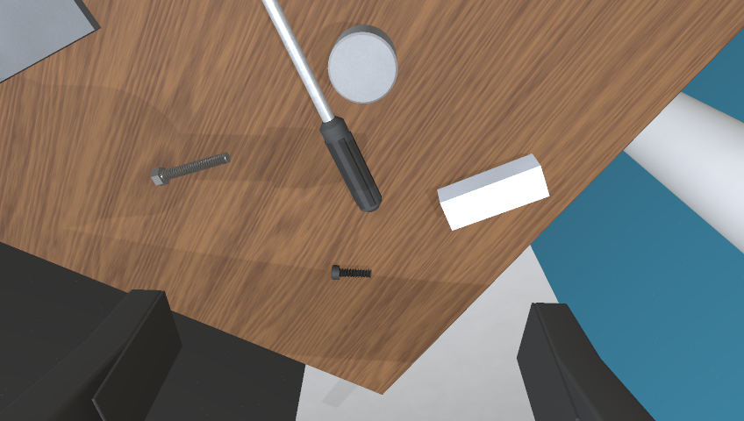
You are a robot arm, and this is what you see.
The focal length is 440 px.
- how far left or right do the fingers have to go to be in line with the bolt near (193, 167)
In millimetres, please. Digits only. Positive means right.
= -94
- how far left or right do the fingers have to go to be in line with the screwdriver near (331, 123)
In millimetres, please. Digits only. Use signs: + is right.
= -17
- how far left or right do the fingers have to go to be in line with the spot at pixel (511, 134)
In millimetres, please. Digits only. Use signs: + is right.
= 77
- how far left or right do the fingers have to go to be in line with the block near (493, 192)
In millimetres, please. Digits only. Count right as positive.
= 68
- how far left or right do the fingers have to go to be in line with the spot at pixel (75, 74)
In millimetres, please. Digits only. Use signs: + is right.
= -147
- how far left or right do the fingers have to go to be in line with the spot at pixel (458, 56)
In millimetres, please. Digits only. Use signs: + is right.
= 45
